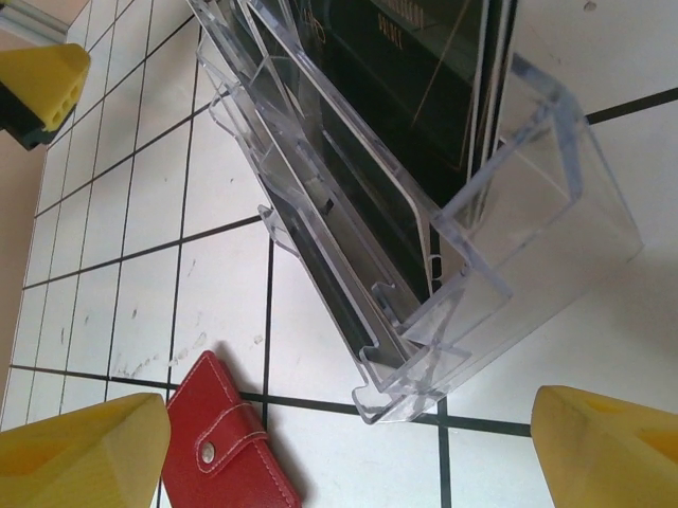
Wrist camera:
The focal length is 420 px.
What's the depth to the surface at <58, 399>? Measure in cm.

40.8 centimeters

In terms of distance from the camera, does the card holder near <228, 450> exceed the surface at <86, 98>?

No

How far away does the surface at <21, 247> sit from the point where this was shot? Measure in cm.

59.3 centimeters

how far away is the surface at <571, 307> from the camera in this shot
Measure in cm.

13.2 centimeters

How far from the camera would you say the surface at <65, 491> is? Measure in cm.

6.2 centimeters

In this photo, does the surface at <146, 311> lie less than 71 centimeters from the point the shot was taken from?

Yes

